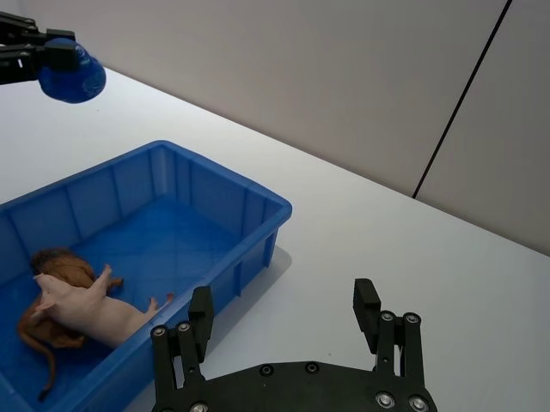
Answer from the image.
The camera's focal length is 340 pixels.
Seen from the camera, the spot at pixel column 528, row 365 lies at a depth of 300 mm.
The distance of the spot at pixel column 528, row 365 from the spot at pixel column 499, row 272 is about 114 mm.
Of the spot at pixel column 247, row 115 and the spot at pixel column 82, row 243, the one farther from the camera is the spot at pixel column 247, row 115.
